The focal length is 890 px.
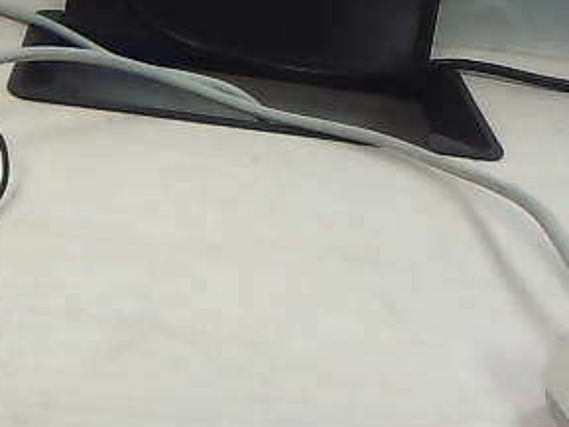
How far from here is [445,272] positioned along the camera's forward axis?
0.395 meters

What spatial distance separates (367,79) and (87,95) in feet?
0.576

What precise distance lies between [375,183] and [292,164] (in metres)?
0.041

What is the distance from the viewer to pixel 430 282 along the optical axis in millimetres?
387

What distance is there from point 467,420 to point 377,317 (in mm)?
53

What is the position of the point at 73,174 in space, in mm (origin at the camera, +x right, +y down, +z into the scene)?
(-95, -18, 398)

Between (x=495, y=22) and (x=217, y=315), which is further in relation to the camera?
(x=495, y=22)

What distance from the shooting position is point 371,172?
17.77 inches

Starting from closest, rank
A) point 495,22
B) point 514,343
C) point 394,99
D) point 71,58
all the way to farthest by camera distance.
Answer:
point 514,343 < point 71,58 < point 394,99 < point 495,22

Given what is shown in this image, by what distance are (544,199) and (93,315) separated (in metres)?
0.245

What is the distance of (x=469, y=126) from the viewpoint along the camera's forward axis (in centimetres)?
51.0

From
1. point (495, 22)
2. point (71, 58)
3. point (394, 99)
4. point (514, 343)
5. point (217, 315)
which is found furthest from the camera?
point (495, 22)

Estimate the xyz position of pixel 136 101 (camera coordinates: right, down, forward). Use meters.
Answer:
(-0.076, -0.058, 0.456)

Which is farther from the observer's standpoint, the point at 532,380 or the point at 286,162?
the point at 286,162

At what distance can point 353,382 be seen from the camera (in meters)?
0.328

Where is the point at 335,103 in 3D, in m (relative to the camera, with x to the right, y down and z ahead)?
(0.029, -0.062, 0.508)

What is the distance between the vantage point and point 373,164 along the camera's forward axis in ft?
1.500

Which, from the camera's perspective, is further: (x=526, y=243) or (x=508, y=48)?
(x=508, y=48)

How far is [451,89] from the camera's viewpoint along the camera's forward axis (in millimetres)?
549

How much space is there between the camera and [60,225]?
36.5 centimetres

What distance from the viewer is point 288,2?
537 millimetres

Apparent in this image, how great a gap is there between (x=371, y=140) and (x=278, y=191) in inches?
2.98

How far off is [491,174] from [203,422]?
0.780 ft
